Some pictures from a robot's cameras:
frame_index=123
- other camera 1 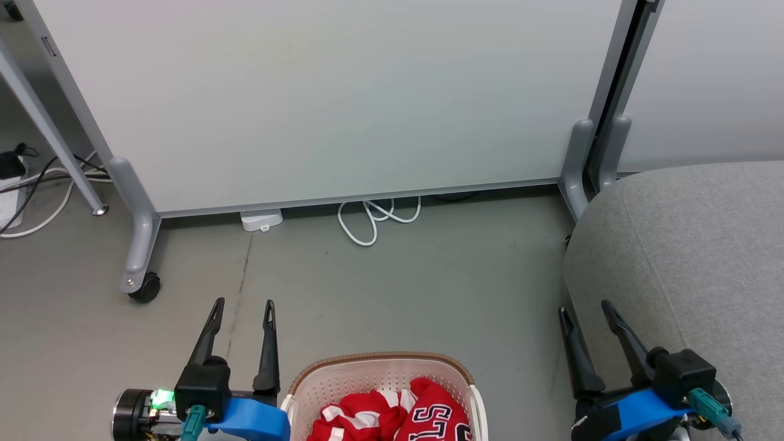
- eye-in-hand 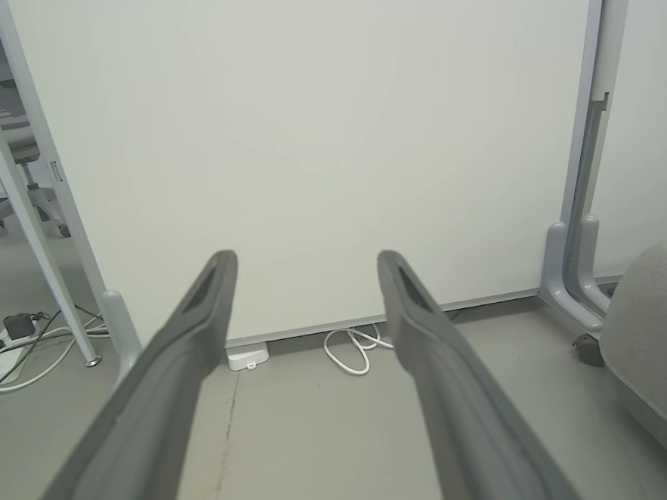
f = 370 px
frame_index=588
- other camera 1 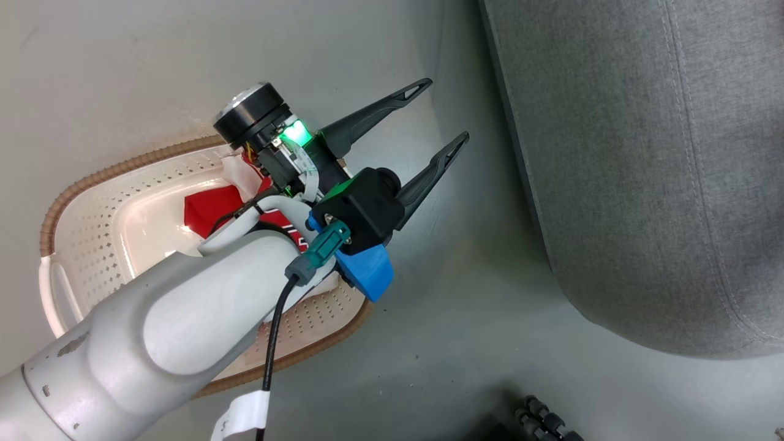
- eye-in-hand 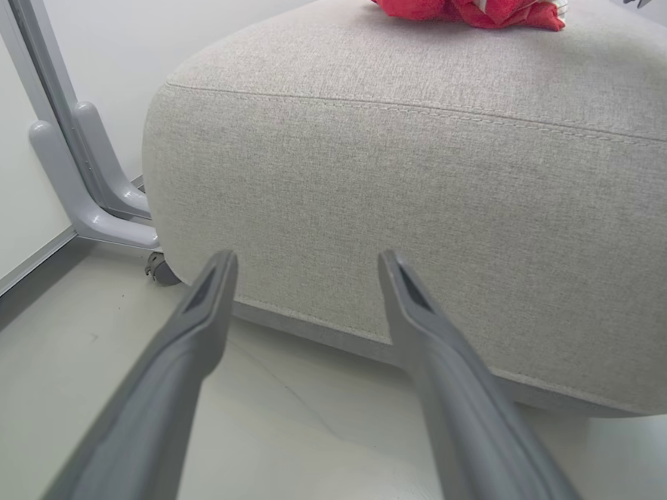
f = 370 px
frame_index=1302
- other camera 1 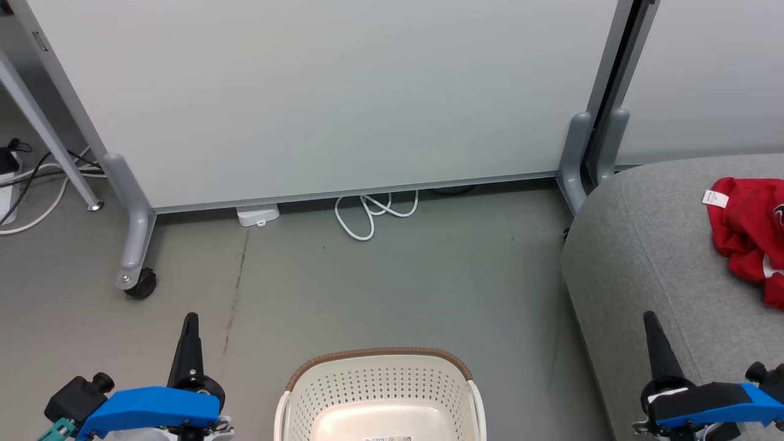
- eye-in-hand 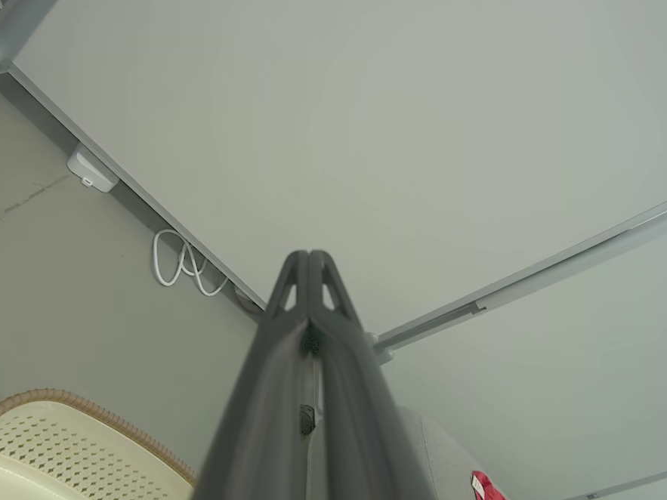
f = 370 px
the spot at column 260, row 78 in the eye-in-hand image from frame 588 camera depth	288 mm.
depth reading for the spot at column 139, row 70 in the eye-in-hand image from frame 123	573 mm.
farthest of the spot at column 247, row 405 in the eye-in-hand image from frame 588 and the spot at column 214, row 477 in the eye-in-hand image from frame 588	The spot at column 247, row 405 in the eye-in-hand image from frame 588.
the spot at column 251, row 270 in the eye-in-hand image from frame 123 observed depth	753 mm.
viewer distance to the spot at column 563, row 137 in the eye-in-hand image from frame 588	229 mm.
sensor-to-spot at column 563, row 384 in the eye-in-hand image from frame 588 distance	319 mm.
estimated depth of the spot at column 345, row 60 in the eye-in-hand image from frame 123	612 mm.
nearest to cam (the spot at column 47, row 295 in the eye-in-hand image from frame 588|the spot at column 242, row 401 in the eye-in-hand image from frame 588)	The spot at column 242, row 401 in the eye-in-hand image from frame 588.
